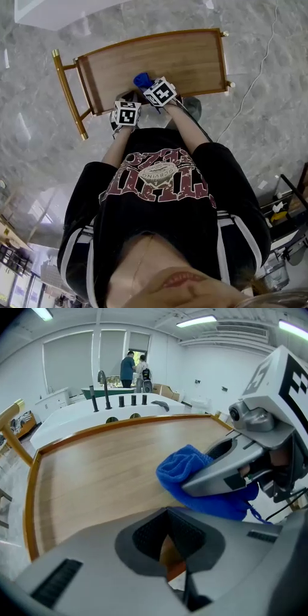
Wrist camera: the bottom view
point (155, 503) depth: 0.122 metres
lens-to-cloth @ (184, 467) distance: 0.109 metres
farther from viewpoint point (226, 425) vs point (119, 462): Point (226, 425)
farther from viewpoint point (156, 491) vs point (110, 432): Point (110, 432)
